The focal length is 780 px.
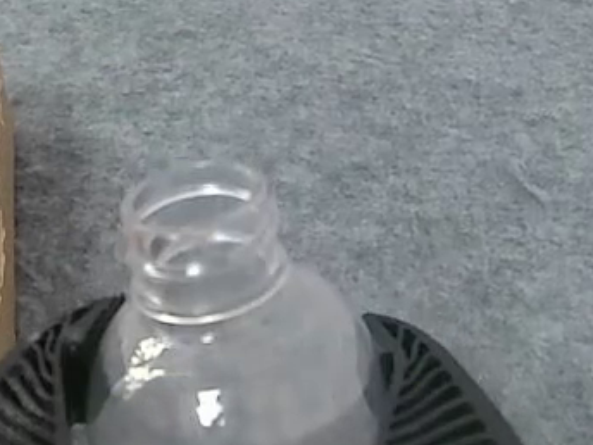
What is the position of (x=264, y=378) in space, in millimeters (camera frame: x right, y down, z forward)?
(-5, 22, 111)

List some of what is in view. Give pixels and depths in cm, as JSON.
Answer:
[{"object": "bottle", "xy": [212, 413], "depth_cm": 11.0}]

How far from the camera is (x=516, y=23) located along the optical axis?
439 millimetres

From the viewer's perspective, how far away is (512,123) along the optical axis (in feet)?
1.251

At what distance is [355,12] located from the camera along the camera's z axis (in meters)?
0.437

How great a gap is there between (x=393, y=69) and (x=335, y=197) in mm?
100

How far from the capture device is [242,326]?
0.112 metres

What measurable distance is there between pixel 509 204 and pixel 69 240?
7.41 inches

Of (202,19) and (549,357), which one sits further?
(202,19)

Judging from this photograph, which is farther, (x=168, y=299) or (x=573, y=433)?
(x=573, y=433)

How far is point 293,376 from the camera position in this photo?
0.368ft

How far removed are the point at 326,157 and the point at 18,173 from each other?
0.452 feet

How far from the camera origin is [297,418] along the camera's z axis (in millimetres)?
111

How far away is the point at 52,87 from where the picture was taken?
37.6 centimetres

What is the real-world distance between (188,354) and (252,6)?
354 millimetres

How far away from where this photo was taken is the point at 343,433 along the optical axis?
11.4 centimetres

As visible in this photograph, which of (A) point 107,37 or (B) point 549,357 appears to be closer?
(B) point 549,357

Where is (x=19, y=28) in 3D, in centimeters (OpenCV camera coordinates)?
(-14.9, -10.4, 40.7)
